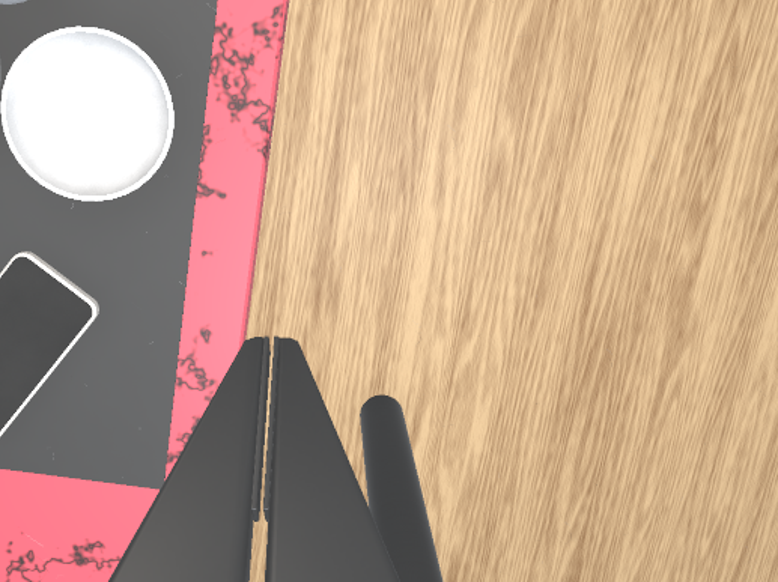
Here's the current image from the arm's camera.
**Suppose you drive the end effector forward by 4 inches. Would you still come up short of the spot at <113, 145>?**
Yes.

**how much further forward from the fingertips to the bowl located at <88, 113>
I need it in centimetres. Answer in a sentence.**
The gripper's remaining advance to be level with the bowl located at <88, 113> is 26.3 centimetres.

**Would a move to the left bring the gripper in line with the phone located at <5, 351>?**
Yes.

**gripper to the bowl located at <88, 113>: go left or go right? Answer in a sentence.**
To line up with the bowl located at <88, 113>, the gripper must shift left.

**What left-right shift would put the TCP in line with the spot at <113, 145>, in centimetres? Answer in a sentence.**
The lateral shift required before the jaws line up with the spot at <113, 145> is 13.1 centimetres left.

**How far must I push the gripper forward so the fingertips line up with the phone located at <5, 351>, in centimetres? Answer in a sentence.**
Moving straight along its axis, the tool tip reaches the level of the phone located at <5, 351> after 15.8 centimetres.

